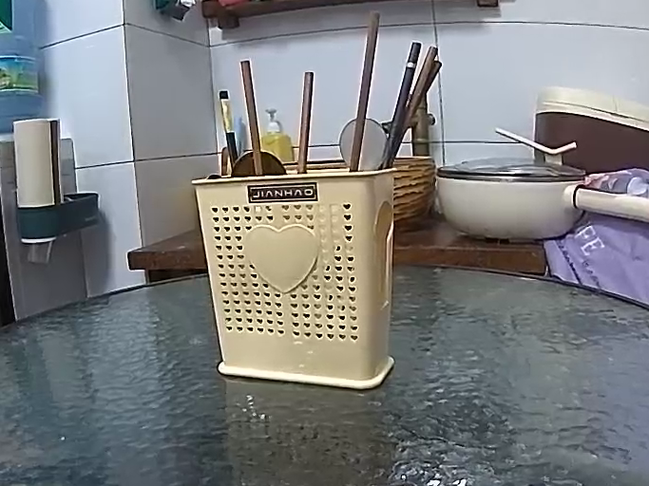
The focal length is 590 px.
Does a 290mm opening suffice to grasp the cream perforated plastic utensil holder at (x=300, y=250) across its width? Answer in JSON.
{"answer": true}
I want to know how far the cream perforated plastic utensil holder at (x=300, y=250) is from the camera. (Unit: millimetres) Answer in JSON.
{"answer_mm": 407}
